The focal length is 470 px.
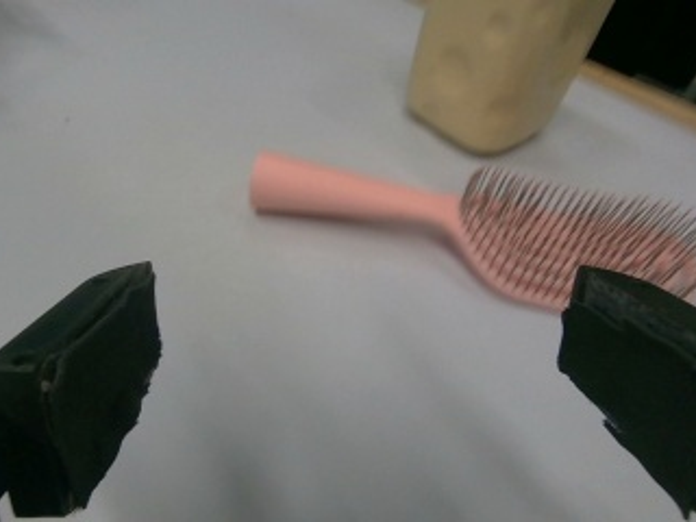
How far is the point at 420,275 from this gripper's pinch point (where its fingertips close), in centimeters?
12.8

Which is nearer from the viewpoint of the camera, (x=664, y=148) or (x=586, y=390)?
(x=586, y=390)

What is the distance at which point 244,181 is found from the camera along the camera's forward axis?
264 millimetres

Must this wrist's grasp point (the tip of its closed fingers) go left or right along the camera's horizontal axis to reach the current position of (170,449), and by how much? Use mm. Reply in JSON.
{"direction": "left", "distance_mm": 62}

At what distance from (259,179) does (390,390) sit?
0.117 meters

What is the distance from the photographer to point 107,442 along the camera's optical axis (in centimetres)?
6.9

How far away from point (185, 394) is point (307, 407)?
4.6cm

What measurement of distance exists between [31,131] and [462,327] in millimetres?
268

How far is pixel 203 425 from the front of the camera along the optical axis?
168mm

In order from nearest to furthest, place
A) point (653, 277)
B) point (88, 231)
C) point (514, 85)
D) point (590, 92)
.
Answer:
point (88, 231) < point (653, 277) < point (514, 85) < point (590, 92)

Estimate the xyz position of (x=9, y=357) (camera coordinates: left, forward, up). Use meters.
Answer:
(0.043, 0.057, -0.012)

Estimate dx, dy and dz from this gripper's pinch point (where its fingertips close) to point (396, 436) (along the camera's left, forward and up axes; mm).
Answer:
(-18, 65, -59)

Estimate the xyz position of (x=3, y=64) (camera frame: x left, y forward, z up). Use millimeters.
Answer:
(243, 313, 139)

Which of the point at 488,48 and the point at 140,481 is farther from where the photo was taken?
the point at 488,48

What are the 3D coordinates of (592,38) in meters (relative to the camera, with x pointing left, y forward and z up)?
(-0.148, 0.299, 0.136)

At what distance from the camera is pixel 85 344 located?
63mm

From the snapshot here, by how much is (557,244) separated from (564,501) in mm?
131

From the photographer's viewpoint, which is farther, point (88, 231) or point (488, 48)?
point (488, 48)

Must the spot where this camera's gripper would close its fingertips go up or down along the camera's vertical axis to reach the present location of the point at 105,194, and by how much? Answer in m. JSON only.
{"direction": "up", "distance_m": 0.042}

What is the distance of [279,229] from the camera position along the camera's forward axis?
242 mm

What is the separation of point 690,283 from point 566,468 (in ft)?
0.442

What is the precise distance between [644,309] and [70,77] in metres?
0.364

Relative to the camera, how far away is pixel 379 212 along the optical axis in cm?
23.8

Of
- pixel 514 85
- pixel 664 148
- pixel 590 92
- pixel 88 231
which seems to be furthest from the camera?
pixel 590 92

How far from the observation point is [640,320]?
75 millimetres

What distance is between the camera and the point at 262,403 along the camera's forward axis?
0.178m

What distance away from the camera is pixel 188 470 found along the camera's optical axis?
157mm
